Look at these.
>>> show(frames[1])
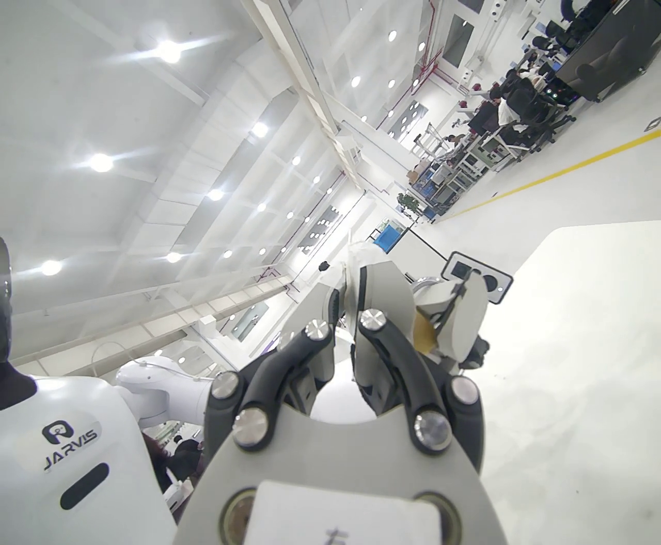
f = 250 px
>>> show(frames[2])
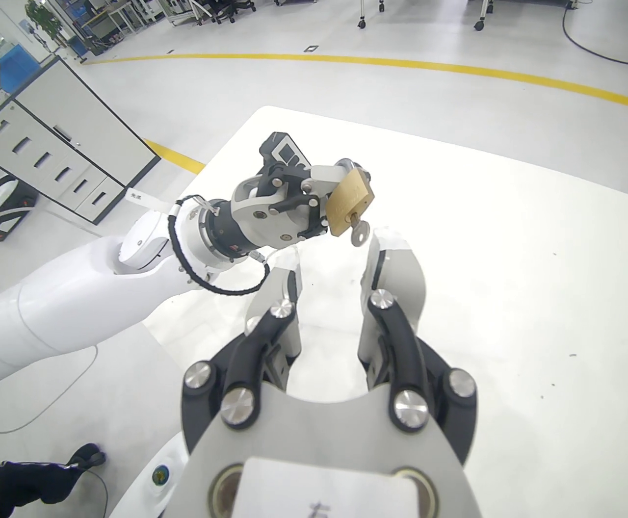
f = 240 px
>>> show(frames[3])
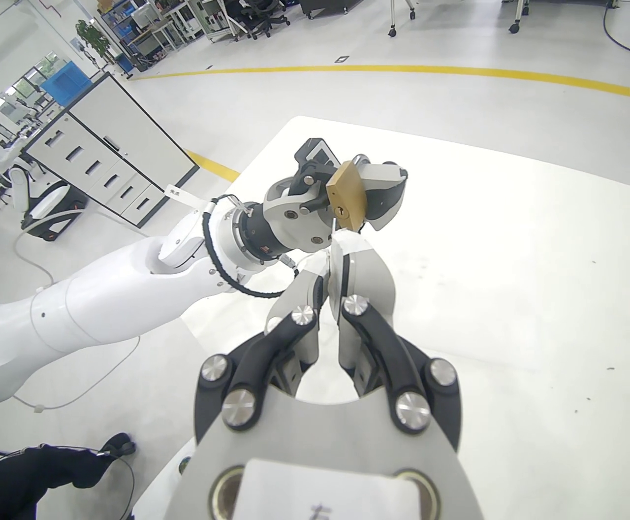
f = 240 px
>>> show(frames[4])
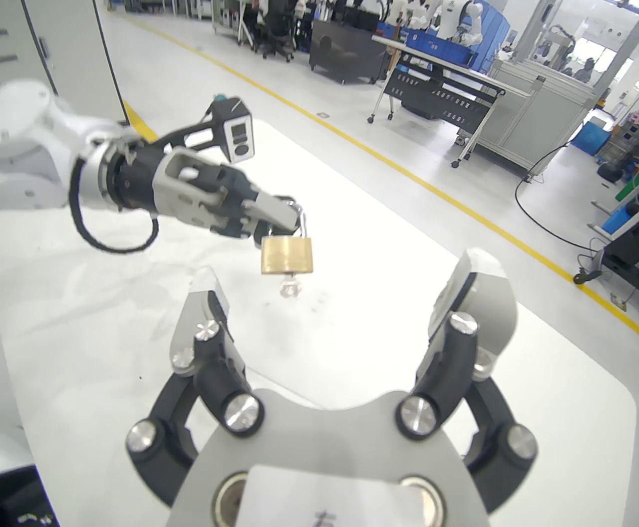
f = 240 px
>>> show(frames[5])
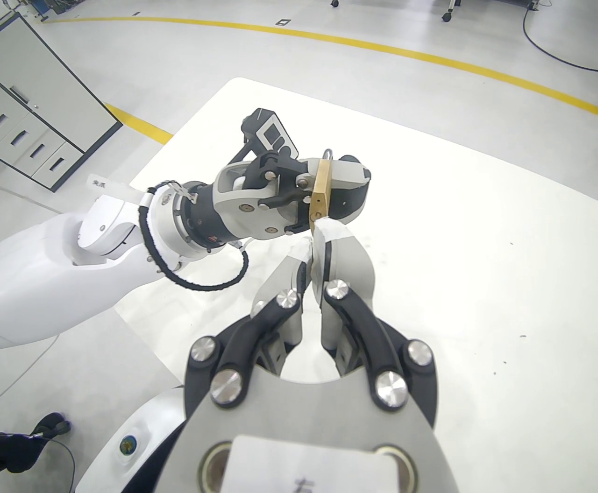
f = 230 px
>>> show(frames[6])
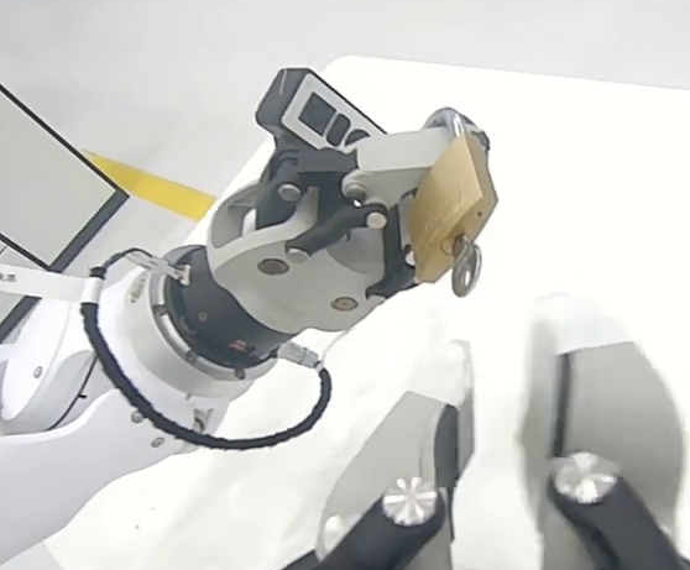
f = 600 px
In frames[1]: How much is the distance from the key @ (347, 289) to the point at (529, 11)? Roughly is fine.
Approx. 546 centimetres.
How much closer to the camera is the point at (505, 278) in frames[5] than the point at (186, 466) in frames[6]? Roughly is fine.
21 centimetres.
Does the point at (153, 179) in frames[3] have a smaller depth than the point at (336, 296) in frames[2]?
No.
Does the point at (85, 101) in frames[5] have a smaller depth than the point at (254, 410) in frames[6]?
No.
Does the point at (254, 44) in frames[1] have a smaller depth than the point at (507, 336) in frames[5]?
No.
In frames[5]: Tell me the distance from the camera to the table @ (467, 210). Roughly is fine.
Approx. 36 centimetres.
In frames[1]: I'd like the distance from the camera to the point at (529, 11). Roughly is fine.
Approx. 316 centimetres.
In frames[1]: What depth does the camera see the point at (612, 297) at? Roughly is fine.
Approx. 34 centimetres.
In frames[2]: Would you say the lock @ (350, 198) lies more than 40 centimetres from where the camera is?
No.
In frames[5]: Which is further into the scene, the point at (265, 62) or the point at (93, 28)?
The point at (93, 28).
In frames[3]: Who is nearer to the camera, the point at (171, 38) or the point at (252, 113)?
The point at (252, 113).
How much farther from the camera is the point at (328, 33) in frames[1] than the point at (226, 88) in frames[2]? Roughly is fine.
82 centimetres.
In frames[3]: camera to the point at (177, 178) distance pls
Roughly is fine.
Approx. 221 centimetres.
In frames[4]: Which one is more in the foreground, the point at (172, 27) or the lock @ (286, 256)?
The lock @ (286, 256).
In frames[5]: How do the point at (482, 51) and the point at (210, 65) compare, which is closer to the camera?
The point at (482, 51).
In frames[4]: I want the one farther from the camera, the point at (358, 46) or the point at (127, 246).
The point at (358, 46).
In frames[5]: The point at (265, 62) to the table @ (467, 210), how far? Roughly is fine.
Approx. 225 centimetres.
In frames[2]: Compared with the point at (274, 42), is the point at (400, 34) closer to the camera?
Yes.
